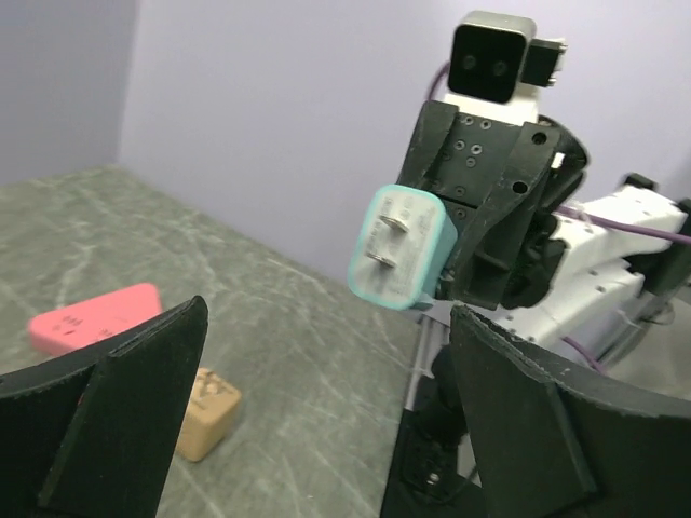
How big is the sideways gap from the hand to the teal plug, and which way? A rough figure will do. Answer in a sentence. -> To line the gripper up with the teal plug, it needs to move 1 inch to the right.
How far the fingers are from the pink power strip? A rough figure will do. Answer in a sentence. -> The straight-line distance between the gripper tips and the pink power strip is 16 inches.
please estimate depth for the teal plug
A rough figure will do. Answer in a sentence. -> Looking through the camera, the teal plug is about 6 inches away.
